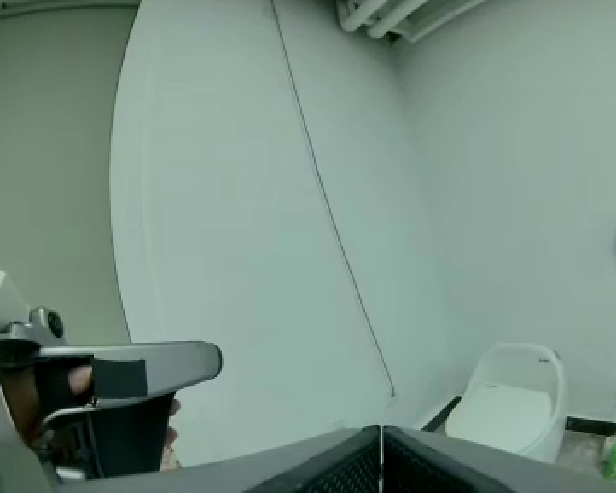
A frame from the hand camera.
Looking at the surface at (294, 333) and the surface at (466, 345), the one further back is the surface at (466, 345).
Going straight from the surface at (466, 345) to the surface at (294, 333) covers 1.12 m.
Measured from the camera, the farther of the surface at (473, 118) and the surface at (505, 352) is the surface at (473, 118).
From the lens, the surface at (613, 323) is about 0.61 m away.
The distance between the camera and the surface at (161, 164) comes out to 0.86 m.
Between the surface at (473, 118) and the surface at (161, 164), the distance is 1.47 m.
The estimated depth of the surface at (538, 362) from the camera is 0.70 m.
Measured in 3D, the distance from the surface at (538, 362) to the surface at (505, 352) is 0.16 m.
